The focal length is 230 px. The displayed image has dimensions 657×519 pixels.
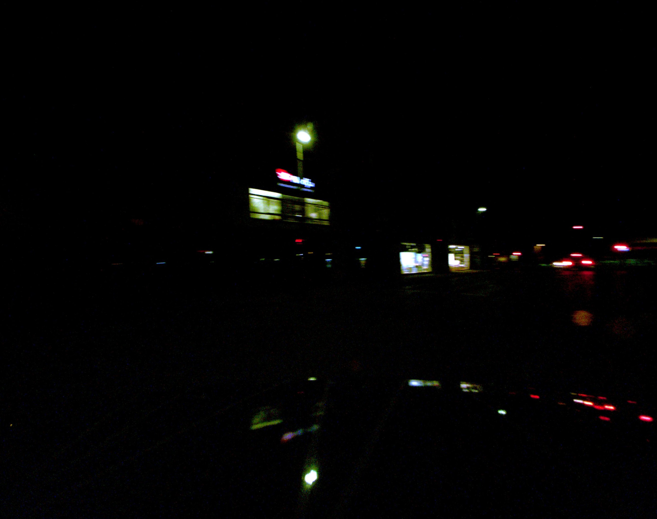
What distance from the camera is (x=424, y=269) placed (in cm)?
2743

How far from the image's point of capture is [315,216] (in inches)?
671

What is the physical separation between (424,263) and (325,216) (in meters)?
16.4

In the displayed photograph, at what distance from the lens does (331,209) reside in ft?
58.2

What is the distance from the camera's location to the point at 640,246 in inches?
1571

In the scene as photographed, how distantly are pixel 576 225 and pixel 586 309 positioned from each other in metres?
41.0

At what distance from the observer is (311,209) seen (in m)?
16.7

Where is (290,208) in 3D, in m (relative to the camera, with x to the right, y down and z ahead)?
(-2.66, -3.61, 15.69)

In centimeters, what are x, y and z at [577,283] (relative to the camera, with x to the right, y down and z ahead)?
(1496, 127, 1393)

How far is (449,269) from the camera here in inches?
1197

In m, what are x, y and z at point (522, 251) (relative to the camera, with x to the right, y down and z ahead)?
(45.27, -2.55, 54.33)

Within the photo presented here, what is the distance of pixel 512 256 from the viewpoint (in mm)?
56303

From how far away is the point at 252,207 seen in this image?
1399 centimetres

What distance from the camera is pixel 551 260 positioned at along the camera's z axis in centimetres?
7244
